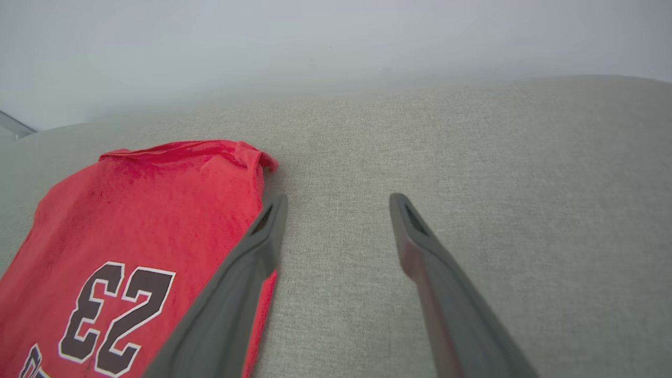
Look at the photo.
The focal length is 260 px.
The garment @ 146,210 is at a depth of 259 mm.
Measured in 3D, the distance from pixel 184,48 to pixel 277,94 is 181 mm.
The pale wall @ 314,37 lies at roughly 416 mm from the camera.
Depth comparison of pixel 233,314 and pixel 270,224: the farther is pixel 270,224.
